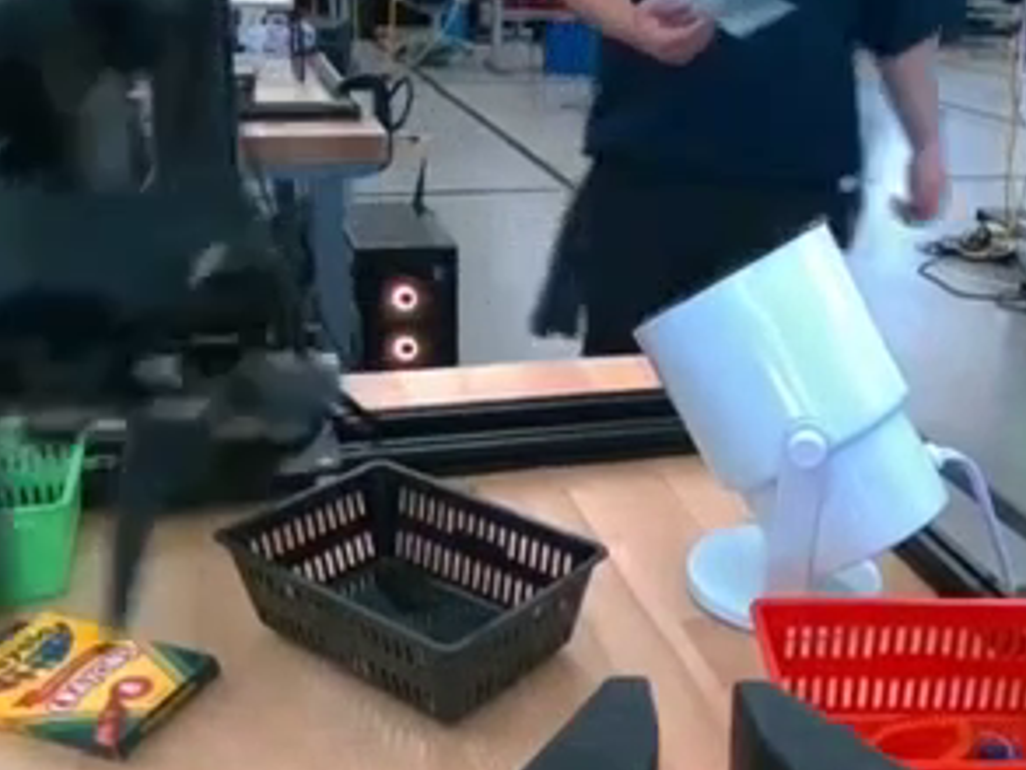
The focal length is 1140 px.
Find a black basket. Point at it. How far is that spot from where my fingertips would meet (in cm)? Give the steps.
Where the fingertips would meet: at (709, 730), depth: about 10.9 cm
Black basket: at (411, 579), depth: about 60.3 cm
Ahead = object depth - fingertip depth = 60.3 - 10.9 = 49.4 cm
Right of the fingertips: about -11.0 cm
Down from the fingertips: about 0.4 cm
Distance = sqrt(ahead^2 + right^2 + down^2) = sqrt(49.4^2 + (-11.0)^2 + 0.4^2) = 50.6 cm
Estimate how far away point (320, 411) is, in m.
0.409
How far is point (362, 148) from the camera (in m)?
1.811
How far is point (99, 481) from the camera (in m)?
0.671
